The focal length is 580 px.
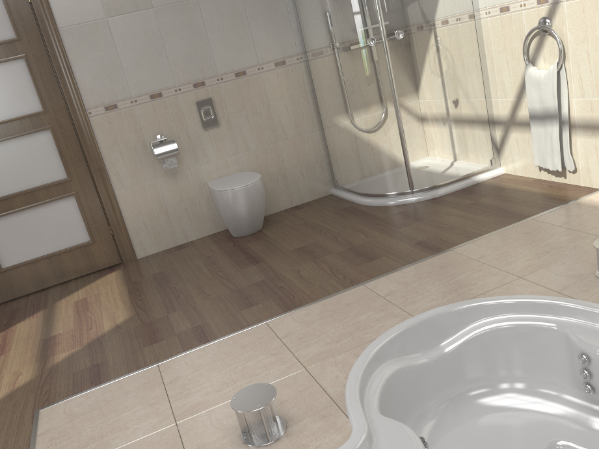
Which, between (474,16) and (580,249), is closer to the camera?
(580,249)

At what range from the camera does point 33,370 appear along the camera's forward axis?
2.69 meters

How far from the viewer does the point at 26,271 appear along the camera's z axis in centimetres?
380

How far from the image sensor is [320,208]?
4164mm

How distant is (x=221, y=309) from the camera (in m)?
2.85

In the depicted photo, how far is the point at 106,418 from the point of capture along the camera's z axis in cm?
213

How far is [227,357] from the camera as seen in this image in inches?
93.0

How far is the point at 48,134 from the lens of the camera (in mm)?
3707

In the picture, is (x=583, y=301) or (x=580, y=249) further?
(x=580, y=249)

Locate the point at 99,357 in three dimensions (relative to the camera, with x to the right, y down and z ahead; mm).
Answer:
(-923, 616, 2650)

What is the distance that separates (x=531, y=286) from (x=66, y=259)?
116 inches

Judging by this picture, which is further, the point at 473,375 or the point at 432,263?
the point at 432,263

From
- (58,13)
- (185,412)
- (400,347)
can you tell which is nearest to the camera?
(185,412)

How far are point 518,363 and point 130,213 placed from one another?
2.71 meters

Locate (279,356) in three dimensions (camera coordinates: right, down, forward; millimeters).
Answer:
(-77, 522, 2272)

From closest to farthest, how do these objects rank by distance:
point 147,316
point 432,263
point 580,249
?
point 580,249 < point 432,263 < point 147,316

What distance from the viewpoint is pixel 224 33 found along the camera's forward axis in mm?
3947

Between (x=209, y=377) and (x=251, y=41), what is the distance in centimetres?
258

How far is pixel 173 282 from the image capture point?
339cm

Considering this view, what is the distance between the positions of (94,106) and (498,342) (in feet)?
9.38

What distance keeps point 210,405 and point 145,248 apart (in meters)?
2.18

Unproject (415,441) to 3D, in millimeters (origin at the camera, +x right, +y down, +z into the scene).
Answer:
(343, 643, 1705)

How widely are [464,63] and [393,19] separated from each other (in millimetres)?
554
